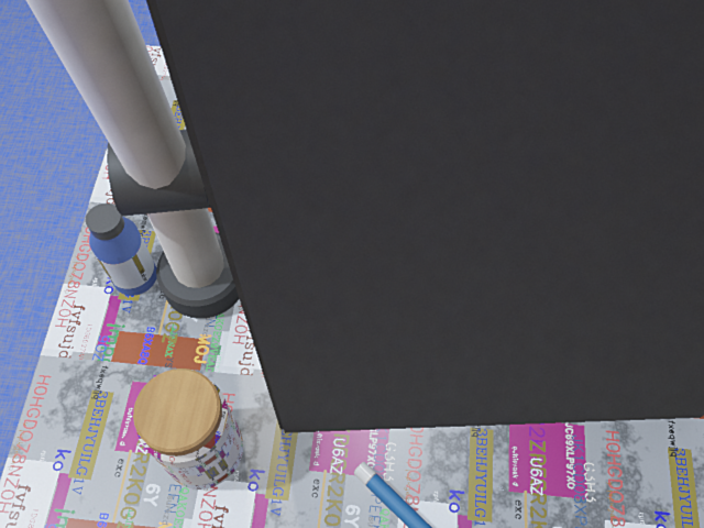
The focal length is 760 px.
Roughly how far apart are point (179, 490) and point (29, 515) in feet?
0.414

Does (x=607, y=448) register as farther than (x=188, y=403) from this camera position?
Yes

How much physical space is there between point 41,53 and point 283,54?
1.958m

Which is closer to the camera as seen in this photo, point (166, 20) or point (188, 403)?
point (166, 20)

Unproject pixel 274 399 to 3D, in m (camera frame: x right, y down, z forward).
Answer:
(-0.061, 0.107, 0.599)

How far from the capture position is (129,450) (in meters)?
0.662

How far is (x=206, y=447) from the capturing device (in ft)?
1.846

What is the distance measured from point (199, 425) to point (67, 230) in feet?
4.288

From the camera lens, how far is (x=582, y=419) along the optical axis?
0.664 meters

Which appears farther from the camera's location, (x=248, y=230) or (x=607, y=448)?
(x=607, y=448)

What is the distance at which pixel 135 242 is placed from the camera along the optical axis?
67.6 centimetres

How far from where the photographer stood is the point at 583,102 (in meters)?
0.293

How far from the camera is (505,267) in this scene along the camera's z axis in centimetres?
41.0

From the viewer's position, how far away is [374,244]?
0.383m

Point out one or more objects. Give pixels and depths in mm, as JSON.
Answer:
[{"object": "bottle", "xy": [120, 250], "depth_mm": 667}, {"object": "jar", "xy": [188, 428], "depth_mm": 552}]

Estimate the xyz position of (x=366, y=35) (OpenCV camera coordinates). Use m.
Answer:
(0.005, -0.078, 0.258)

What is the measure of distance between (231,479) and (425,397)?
18.7 centimetres

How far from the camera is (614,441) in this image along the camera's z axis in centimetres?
66.3
